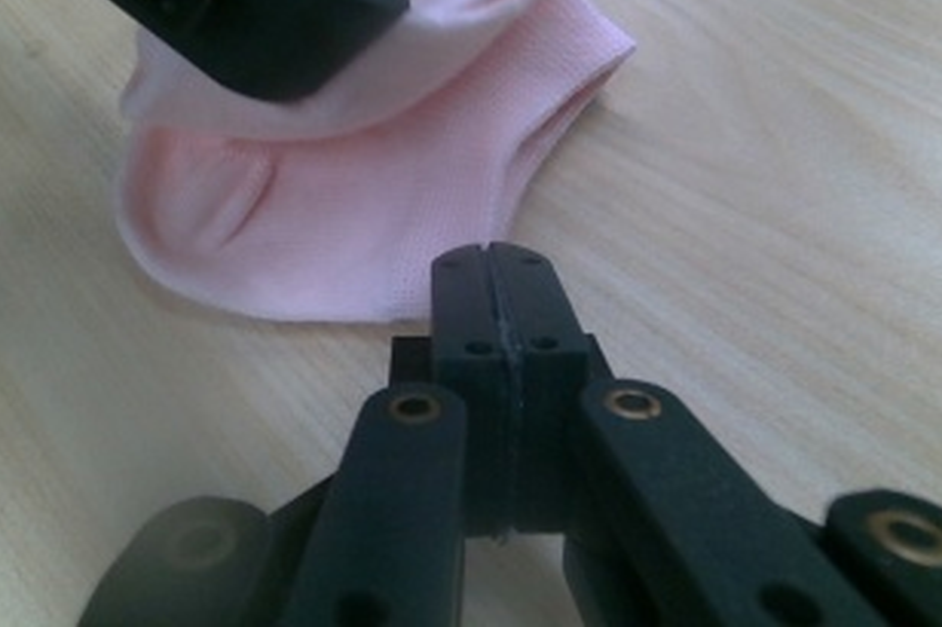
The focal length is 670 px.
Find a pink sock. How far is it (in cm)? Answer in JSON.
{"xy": [295, 206], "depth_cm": 11.5}
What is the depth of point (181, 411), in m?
0.113
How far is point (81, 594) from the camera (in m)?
0.100
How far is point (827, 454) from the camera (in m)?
0.102
